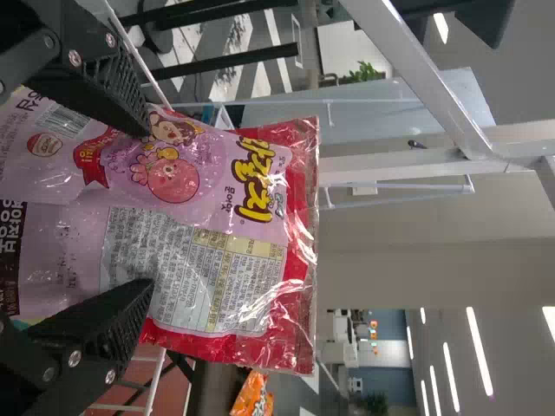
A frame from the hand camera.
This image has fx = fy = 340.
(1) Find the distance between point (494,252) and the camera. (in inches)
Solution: 56.5 inches
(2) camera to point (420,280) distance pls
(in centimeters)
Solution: 165.1 centimeters
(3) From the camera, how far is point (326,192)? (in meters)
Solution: 1.469 meters
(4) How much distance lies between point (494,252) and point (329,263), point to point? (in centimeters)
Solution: 71.5 centimeters
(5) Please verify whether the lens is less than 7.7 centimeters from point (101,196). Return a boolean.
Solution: false
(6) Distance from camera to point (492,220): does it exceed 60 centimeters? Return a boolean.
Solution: true
